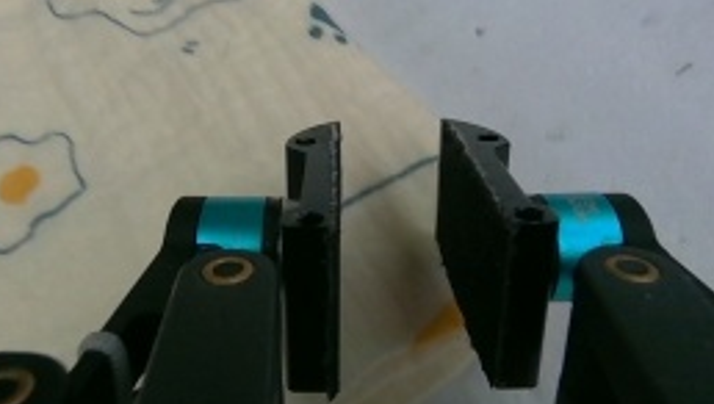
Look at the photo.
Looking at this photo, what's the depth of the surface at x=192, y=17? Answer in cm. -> Estimated at 14.6 centimeters.
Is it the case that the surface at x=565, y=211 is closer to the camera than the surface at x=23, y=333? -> yes
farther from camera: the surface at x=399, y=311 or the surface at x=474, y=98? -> It's the surface at x=474, y=98.
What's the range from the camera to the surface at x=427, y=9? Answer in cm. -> Looks like 14.4 centimeters.
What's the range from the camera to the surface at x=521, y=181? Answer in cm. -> Close to 12.2 centimeters.
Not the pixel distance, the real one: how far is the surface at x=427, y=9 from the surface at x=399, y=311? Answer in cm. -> Roughly 8.0 centimeters in a straight line.
